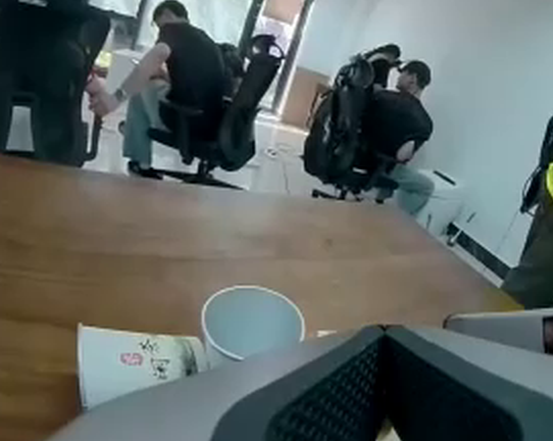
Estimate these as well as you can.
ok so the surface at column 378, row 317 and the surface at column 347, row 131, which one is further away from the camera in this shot the surface at column 347, row 131
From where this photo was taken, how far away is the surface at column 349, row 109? 1.91 meters
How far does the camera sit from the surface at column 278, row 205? 0.64 meters
